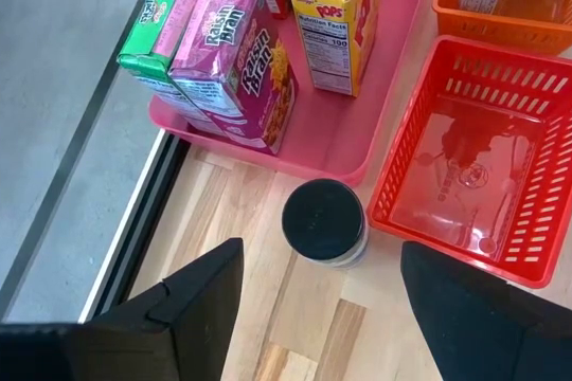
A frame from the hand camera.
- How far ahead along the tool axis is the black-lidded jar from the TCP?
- Approximately 7.1 cm
